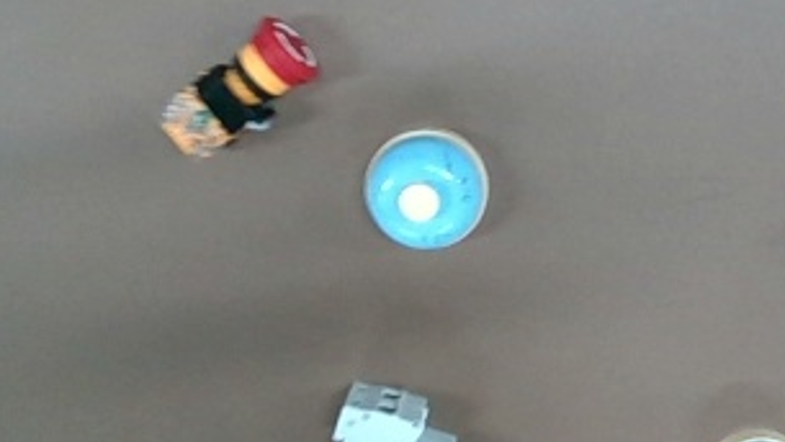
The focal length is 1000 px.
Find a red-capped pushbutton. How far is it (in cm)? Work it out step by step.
Location: (279, 42)
Edges: (260, 26), (313, 78)
Span in pixels = √((313 − 260)² + (78 − 26)²) = 74 px
Actual span ≈ 3.6 cm
Distance = focal length × actual span / span in pixels = 1000 × 3.6 / 74 = 48.6 cm
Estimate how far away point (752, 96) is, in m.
0.521
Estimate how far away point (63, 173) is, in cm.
52.8
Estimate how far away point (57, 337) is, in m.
0.550
